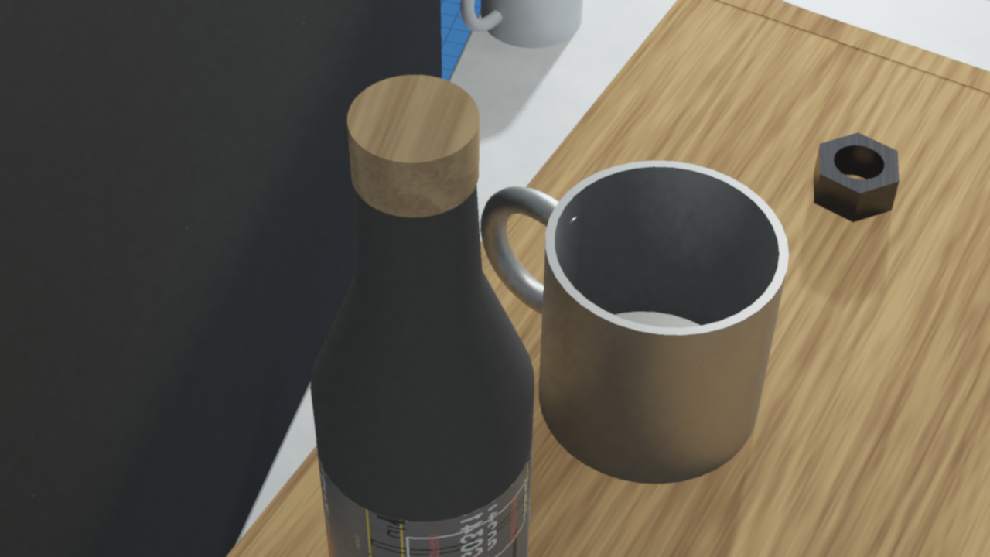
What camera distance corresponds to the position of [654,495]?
0.588 m

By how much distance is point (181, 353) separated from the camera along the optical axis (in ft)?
3.277

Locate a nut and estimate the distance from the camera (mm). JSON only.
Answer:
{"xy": [859, 163], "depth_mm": 696}

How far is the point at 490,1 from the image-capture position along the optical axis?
122.3 centimetres

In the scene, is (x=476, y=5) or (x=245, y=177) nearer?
(x=245, y=177)

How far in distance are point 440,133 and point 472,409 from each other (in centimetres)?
8.1

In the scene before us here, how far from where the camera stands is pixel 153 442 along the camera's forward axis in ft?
3.228

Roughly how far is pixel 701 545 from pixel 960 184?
0.220 m

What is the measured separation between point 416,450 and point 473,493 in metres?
0.025

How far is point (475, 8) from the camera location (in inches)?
90.55

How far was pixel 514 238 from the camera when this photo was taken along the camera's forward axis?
2.210 feet

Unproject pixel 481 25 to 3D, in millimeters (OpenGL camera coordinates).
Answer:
(-10, 184, -1210)

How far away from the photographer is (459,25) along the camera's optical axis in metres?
2.274

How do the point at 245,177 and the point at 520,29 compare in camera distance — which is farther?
the point at 520,29

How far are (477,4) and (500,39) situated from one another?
42.71 inches

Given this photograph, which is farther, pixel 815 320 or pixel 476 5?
pixel 476 5

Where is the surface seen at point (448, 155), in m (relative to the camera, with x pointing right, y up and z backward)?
(-0.010, 0.027, -0.368)

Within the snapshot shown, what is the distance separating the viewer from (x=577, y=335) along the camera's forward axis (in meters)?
0.552
